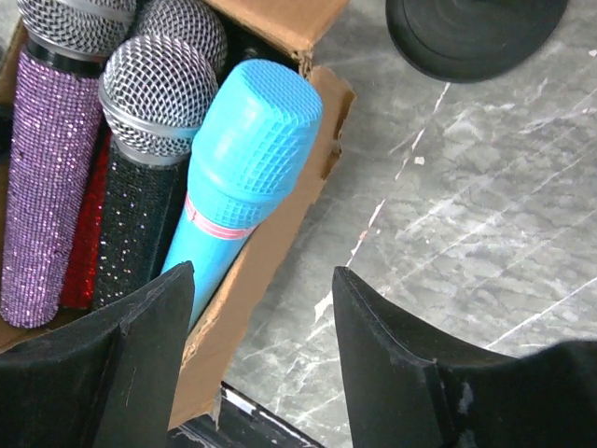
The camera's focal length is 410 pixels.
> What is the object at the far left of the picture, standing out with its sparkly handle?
A purple glitter microphone
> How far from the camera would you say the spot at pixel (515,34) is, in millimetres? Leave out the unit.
263
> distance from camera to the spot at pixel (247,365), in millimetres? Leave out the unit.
366
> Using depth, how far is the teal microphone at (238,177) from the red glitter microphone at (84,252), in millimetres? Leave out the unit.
154
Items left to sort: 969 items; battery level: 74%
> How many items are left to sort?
969 items
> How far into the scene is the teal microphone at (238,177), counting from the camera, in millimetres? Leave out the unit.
157
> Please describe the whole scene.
An open cardboard box holding several microphones, some with glittery handles, sits on a grey marbled surface. A round black object lies near the top of the picture, and two dark gripper fingers reach in from the bottom.
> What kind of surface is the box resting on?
It is resting on a grey, marble-patterned surface with pale veins.
